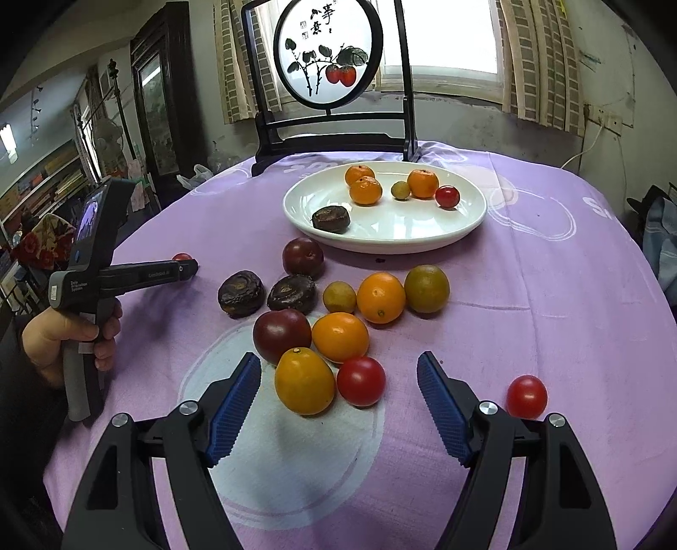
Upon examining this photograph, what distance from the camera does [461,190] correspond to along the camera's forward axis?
0.315 meters

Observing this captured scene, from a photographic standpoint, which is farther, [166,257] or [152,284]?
[166,257]

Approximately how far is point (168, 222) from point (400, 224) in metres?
0.411

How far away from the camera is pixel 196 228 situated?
0.368 meters

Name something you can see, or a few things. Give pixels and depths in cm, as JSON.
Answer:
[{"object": "worktop", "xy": [550, 296], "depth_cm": 18.7}, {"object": "yellow tomato", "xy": [304, 380], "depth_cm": 13.4}, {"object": "red cherry tomato", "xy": [360, 381], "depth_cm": 14.3}, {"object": "white plate", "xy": [423, 241], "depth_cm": 21.3}]

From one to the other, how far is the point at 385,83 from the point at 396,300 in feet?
3.548

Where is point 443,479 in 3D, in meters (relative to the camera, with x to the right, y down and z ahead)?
(0.059, 0.109, 0.109)

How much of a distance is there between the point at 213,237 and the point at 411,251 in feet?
0.885

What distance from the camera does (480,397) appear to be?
143 millimetres

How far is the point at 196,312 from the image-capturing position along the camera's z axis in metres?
0.233

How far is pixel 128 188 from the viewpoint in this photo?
15.8cm

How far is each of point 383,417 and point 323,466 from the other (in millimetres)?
47

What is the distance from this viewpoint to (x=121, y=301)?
264mm

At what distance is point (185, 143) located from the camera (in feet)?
3.909

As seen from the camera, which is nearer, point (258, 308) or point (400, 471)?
point (400, 471)

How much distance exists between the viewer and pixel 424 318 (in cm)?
19.8

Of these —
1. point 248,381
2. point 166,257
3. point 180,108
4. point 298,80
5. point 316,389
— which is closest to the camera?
point 248,381

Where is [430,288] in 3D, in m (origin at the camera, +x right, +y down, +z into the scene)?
(0.067, 0.001, 0.183)
